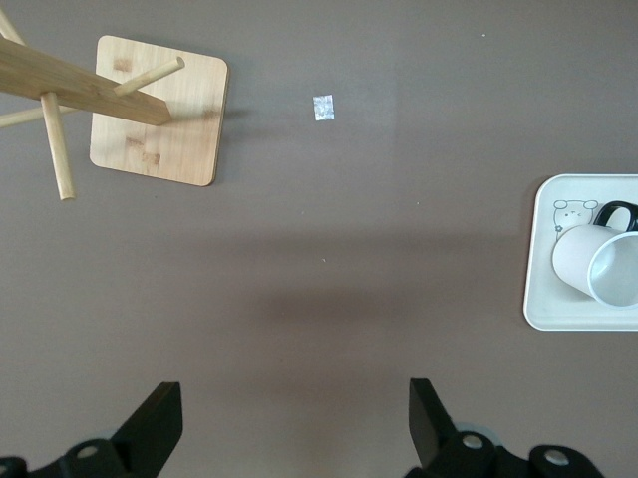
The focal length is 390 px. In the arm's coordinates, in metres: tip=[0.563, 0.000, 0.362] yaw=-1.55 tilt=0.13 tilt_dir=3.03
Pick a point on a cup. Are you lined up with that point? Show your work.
Cup: pixel (594, 258)
Where the gripper would land: (319, 230)
Gap right in the image ≈ 0.322 m
Gap up in the image ≈ -0.023 m
Image right, in the arm's axes = (cos(yaw), sin(yaw)) = (cos(-1.55), sin(-1.55)) = (0.021, -1.000)
Image up, in the arm's axes = (-sin(yaw), cos(yaw)) = (1.000, 0.021)
Move = gap right * image right + gap up * image up = 0.322 * (0.021, -1.000) + (-0.023) * (1.000, 0.021) = (-0.016, -0.322) m
Target = tip + move = (0.563, 0.000) + (-0.016, -0.322) = (0.547, -0.322) m
Distance to move = sqrt((-0.016)^2 + (-0.322)^2) = 0.322 m
Lined up (within 0.02 m)? 0.322 >= 0.02, so no
